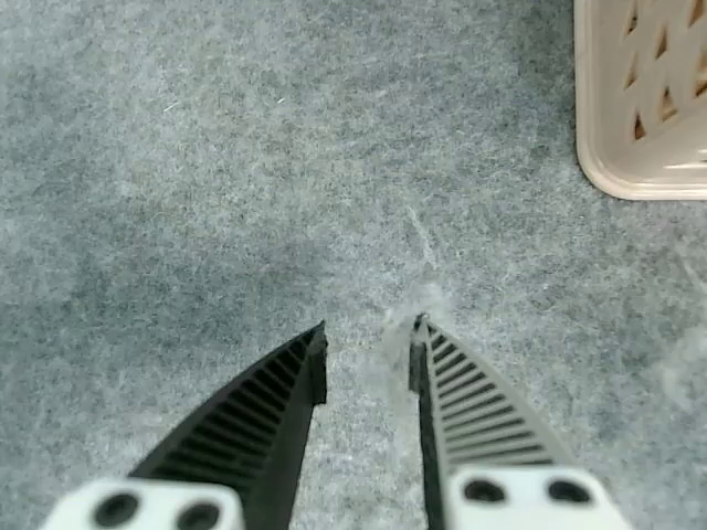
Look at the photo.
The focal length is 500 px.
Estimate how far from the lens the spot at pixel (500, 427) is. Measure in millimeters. 89
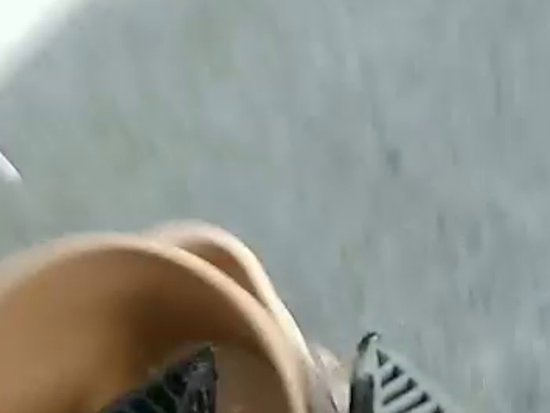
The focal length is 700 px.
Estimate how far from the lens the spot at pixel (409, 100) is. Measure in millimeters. 313
